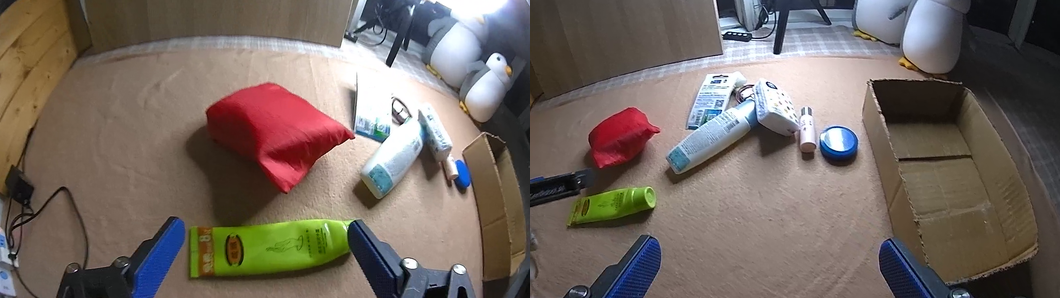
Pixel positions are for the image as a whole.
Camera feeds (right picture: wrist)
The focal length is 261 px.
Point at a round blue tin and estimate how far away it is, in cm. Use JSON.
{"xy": [838, 143], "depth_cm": 32.2}
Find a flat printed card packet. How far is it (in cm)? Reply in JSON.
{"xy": [710, 100], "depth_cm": 39.3}
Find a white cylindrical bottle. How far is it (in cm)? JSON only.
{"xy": [710, 138], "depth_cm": 33.2}
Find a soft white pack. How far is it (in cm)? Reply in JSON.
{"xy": [776, 107], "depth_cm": 32.9}
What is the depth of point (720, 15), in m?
0.594
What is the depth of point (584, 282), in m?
0.246
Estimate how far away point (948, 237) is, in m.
0.238
